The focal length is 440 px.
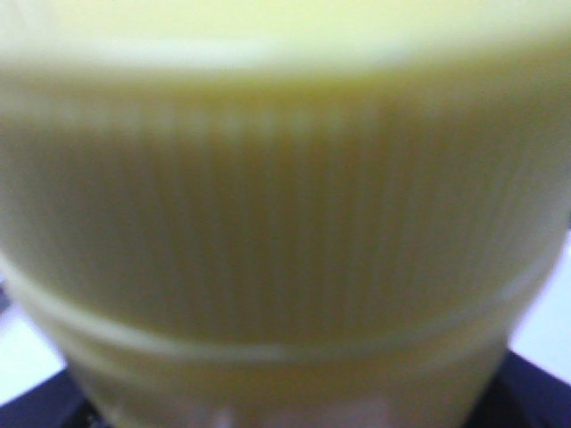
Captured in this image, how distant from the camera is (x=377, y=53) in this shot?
212mm

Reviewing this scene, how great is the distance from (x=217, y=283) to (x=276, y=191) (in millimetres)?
43

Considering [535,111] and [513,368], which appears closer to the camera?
[513,368]

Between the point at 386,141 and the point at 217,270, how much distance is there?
0.085 metres

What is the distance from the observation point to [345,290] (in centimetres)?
12.5

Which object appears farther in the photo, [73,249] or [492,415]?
[73,249]

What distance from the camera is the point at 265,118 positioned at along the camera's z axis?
0.182m

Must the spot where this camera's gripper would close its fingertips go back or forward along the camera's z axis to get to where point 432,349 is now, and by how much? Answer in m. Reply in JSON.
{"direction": "forward", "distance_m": 0.022}

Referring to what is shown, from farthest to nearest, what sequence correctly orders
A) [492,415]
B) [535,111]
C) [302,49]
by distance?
[302,49], [535,111], [492,415]

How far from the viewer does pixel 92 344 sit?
15.6cm

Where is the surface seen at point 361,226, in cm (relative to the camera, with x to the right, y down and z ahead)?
(3.1, 0.9, 17.0)

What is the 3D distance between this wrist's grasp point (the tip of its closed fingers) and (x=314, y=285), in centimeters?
5.2

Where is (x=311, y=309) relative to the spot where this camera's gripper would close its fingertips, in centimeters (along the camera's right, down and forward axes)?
(0.8, 0.9, 5.1)

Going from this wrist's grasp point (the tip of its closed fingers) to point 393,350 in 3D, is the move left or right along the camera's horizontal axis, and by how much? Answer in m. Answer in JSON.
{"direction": "right", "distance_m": 0.018}

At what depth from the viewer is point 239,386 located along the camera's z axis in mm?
86

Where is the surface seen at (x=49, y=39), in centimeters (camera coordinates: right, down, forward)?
(-11.7, -8.2, 22.2)

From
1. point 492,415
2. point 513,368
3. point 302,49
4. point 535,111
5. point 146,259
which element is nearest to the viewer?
point 492,415

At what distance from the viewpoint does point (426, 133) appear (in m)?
0.178

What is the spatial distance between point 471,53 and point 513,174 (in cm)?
6.0

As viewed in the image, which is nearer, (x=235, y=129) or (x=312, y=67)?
(x=235, y=129)

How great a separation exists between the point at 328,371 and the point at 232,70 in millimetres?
146

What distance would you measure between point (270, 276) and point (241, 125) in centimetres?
6.3

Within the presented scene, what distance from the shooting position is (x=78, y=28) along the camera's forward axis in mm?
233

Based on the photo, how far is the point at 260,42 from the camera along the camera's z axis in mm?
232

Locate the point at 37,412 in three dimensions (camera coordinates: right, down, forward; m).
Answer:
(-0.046, 0.039, 0.082)

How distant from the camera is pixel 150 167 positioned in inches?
6.87

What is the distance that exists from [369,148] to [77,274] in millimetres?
127
